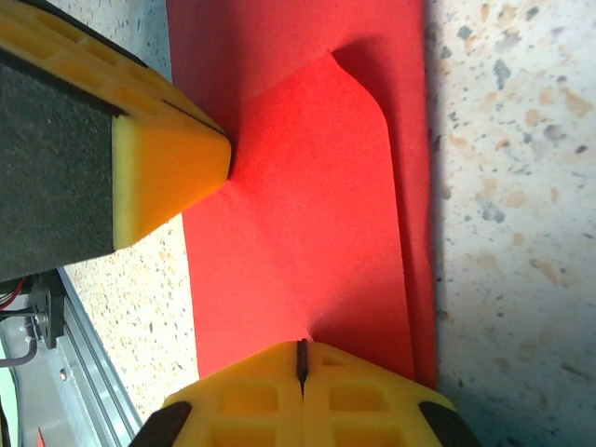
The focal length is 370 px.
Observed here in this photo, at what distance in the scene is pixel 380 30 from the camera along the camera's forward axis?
71mm

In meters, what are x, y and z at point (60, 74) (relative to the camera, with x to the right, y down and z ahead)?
(-0.048, -0.031, 0.072)

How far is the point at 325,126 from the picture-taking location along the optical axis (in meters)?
0.083

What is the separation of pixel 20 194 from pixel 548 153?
99 mm

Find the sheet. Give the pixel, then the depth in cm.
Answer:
[307,214], 9.0 cm

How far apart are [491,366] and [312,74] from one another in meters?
0.071

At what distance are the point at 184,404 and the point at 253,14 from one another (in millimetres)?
94

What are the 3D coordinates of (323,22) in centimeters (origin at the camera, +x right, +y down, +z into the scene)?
(0.5, -4.5, 8.0)

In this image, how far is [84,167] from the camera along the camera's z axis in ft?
0.252

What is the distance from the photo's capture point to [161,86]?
0.104 metres

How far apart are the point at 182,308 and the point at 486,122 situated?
127 mm

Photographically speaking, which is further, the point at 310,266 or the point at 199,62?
the point at 199,62

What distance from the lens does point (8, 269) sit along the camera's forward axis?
85mm

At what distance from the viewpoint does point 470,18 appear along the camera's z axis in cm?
6.1

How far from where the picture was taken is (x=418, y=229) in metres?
0.070

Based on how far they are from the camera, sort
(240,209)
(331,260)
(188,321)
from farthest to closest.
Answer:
1. (188,321)
2. (240,209)
3. (331,260)

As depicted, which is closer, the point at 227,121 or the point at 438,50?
the point at 438,50

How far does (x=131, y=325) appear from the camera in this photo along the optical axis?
0.625 feet
